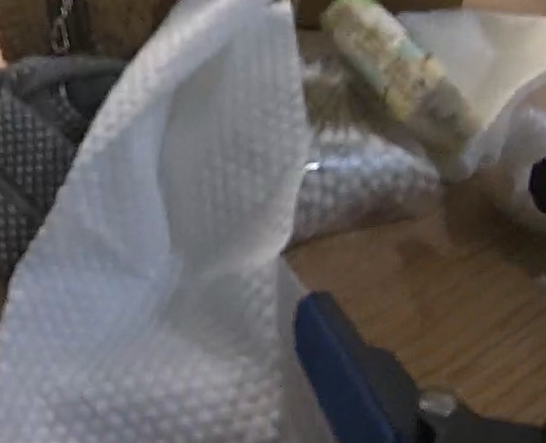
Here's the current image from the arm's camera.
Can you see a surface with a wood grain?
Yes, there is.
So how far is the spot @ (x=0, y=161) from the white dimpled paper towel @ (x=147, y=285)?
2.3 inches
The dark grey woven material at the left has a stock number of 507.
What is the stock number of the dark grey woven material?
Its stock number is 507.
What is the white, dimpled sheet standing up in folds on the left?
A paper towel.
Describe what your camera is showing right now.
A folded white sheet with a dimpled texture fills much of the left side, with dark grey woven material behind it. On the right is a wood-grain surface with a shiny clear item, a worn pale cylindrical object and some whitish items towards the back. A dark blue and black piece, probably part of the gripper, reaches in from the bottom.
